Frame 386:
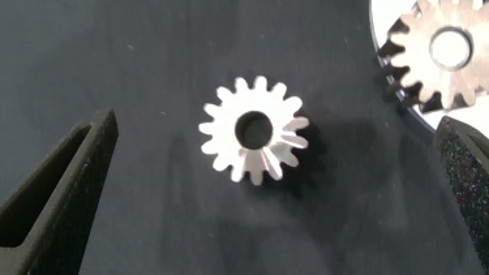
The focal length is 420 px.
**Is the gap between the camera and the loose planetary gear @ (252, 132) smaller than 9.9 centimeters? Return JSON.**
{"value": false}

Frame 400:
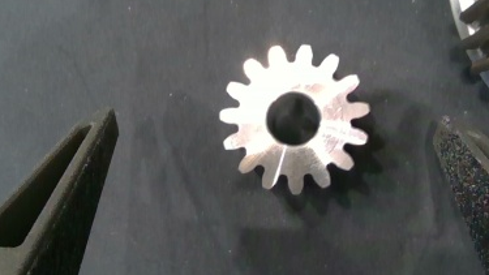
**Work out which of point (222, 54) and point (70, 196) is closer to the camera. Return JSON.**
{"value": "point (70, 196)"}

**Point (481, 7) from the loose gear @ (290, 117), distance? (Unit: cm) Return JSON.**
{"value_cm": 6.4}

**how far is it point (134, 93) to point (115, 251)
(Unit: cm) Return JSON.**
{"value_cm": 5.9}

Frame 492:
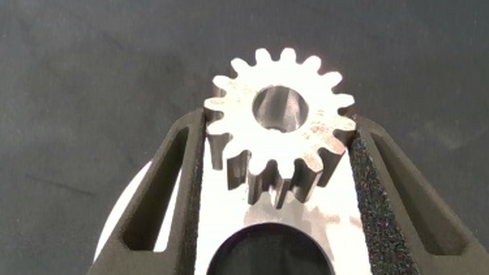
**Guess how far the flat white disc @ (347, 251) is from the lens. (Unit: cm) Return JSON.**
{"value_cm": 16.9}

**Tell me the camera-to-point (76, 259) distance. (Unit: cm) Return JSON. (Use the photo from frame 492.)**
{"value_cm": 17.1}

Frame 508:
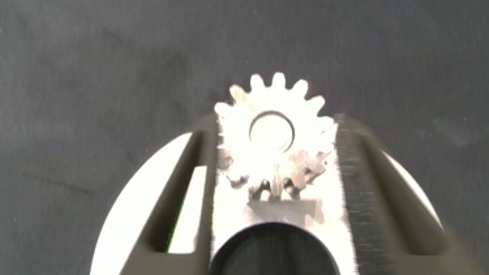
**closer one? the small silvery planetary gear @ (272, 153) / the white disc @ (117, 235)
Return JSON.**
{"value": "small silvery planetary gear"}

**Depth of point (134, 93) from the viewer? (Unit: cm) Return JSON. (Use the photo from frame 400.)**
{"value_cm": 15.3}

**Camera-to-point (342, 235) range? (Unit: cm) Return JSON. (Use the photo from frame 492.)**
{"value_cm": 17.1}

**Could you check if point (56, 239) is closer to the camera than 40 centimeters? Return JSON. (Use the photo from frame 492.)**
{"value": true}

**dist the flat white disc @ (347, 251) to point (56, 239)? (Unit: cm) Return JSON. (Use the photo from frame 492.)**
{"value_cm": 11.9}

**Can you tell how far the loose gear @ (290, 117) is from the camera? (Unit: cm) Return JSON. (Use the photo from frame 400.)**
{"value_cm": 14.4}

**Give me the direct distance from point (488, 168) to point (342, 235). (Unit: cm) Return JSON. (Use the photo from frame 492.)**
{"value_cm": 7.3}

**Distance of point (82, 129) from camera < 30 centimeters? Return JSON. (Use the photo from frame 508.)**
{"value": true}

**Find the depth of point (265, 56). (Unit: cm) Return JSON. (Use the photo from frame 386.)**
{"value_cm": 19.1}

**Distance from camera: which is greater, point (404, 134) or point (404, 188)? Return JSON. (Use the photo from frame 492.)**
{"value": "point (404, 134)"}

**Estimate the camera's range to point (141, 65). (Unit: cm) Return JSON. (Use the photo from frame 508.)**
{"value_cm": 18.7}

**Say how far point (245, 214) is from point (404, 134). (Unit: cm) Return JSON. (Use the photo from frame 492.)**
{"value_cm": 7.9}

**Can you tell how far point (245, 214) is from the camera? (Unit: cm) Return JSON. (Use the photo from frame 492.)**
{"value_cm": 17.2}

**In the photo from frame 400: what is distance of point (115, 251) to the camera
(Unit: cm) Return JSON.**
{"value_cm": 15.6}

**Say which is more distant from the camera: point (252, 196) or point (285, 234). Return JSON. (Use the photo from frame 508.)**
{"value": "point (285, 234)"}

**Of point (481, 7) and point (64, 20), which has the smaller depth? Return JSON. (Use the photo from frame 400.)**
{"value": "point (481, 7)"}

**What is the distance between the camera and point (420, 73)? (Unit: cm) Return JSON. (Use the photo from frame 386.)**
{"value_cm": 14.9}

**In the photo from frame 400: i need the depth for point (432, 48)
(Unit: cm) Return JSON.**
{"value_cm": 14.1}

